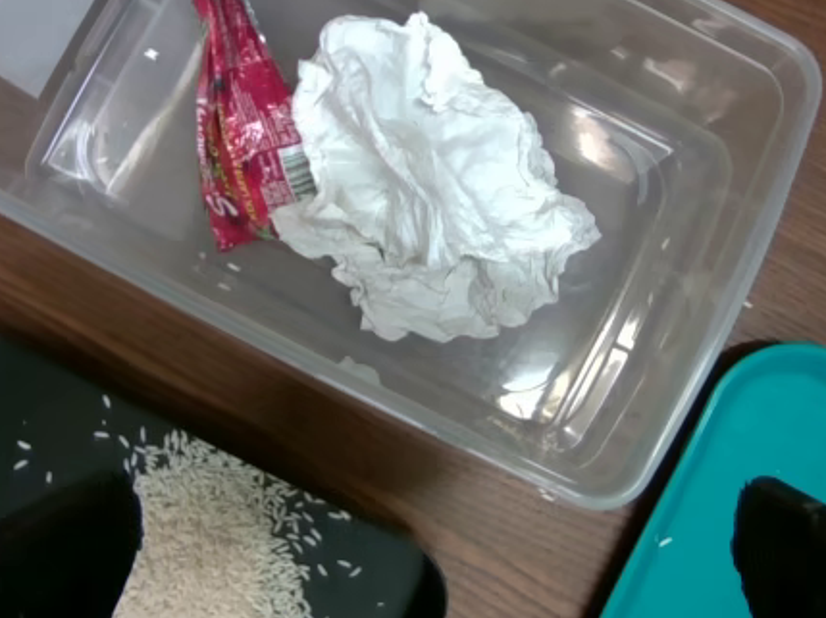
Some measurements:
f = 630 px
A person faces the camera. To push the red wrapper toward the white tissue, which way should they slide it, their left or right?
Left.
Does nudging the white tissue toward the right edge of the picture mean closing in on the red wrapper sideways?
No.
